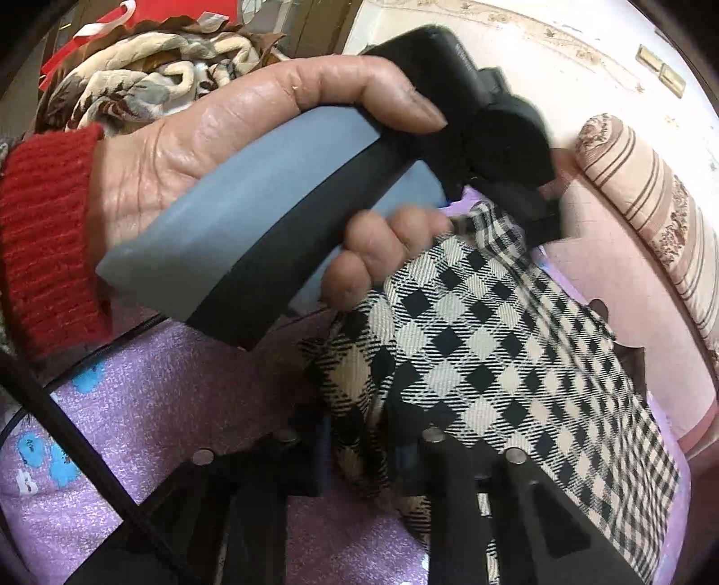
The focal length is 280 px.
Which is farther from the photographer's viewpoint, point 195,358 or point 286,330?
point 286,330

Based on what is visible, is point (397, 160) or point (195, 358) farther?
point (195, 358)

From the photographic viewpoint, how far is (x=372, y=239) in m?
0.081

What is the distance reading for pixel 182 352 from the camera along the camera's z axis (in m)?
0.109

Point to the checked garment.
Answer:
[494, 342]

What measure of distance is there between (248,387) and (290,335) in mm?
37

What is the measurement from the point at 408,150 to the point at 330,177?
0.042m

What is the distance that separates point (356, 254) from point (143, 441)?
0.110m

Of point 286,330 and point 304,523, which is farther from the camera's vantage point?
point 286,330

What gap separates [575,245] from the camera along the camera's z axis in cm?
38.6

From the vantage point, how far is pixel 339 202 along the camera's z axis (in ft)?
0.246

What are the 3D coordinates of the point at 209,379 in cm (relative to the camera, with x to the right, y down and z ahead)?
(-6.5, 3.2, 10.8)

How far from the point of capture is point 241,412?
0.105 meters

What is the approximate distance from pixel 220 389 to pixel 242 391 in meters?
0.010

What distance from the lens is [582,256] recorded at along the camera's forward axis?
382 mm

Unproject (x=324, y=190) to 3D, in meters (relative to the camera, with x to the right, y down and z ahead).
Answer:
(-0.009, -0.032, 0.071)

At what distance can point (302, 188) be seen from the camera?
2.60 inches

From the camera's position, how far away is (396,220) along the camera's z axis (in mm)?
93
